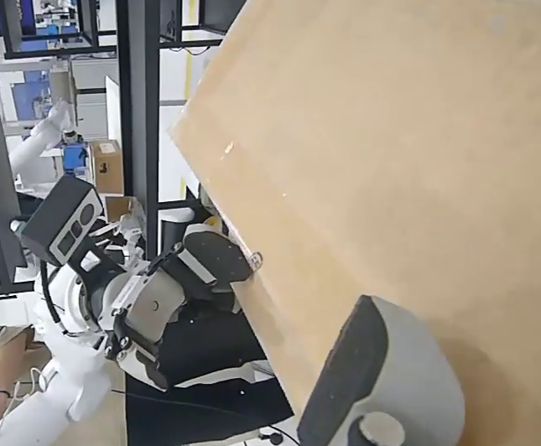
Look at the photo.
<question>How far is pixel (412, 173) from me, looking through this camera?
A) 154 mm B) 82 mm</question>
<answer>A</answer>
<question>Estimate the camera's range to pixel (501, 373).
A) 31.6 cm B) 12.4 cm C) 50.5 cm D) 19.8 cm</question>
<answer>B</answer>
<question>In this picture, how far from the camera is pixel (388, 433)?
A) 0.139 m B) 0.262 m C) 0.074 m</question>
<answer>C</answer>
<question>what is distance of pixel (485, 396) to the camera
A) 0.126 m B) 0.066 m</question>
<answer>A</answer>
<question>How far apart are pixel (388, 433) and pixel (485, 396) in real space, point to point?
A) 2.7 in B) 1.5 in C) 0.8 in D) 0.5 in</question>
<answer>A</answer>
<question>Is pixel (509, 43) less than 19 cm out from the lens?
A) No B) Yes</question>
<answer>B</answer>
